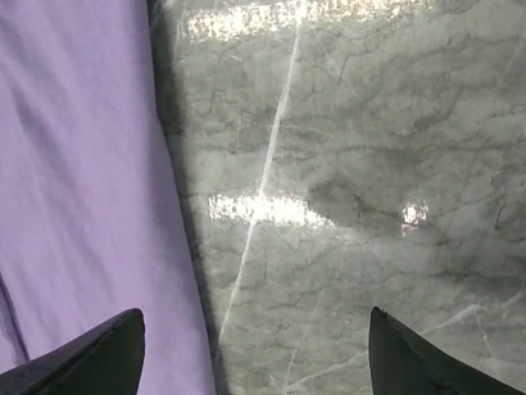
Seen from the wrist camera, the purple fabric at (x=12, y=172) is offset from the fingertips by 123 mm to the left.
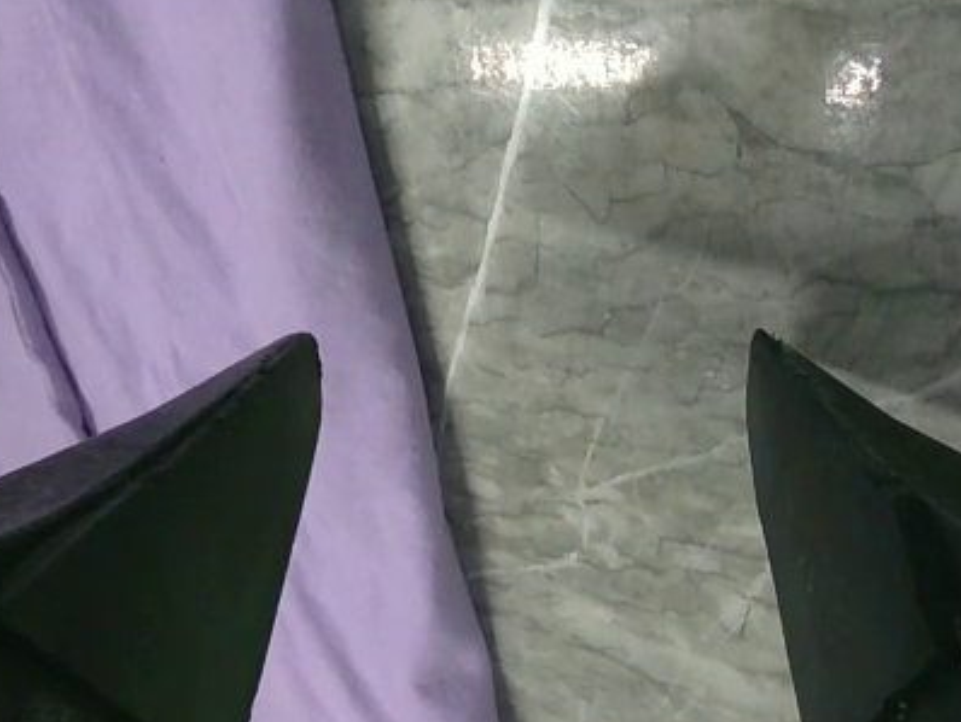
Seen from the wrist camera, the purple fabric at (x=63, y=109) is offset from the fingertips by 115 mm to the left.
